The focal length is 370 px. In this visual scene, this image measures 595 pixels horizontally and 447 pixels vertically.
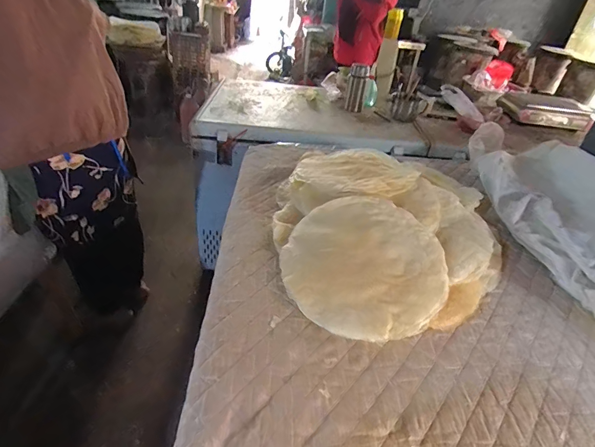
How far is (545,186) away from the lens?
1.250 meters

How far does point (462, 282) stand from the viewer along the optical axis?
0.804 m

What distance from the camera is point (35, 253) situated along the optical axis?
46.45 inches

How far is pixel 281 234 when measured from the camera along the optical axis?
3.008 ft

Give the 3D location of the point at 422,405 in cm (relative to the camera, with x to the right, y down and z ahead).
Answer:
(21.0, 30.7, 62.3)

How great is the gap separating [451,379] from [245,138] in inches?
42.15

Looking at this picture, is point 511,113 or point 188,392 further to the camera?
point 511,113

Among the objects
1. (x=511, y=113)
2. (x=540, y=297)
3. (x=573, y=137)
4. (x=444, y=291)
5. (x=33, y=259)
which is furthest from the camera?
(x=511, y=113)

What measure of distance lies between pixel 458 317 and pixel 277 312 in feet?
1.224

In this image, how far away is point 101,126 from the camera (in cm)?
107.2

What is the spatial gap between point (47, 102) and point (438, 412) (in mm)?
1135

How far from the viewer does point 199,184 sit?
157.6 cm

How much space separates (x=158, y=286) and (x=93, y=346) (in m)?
0.382

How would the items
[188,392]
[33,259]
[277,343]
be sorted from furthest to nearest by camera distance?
1. [33,259]
2. [277,343]
3. [188,392]

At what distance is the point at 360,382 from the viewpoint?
2.105ft

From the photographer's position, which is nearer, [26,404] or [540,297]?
[540,297]

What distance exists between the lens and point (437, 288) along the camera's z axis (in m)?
0.756

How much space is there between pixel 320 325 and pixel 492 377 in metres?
0.325

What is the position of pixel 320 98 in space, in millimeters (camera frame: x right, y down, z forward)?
(110, -589, 1743)

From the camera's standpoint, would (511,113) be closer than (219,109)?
No

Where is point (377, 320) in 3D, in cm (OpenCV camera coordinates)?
(15.9, 19.1, 73.0)

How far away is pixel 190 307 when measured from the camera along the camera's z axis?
1668mm

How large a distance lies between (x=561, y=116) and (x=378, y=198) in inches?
53.25
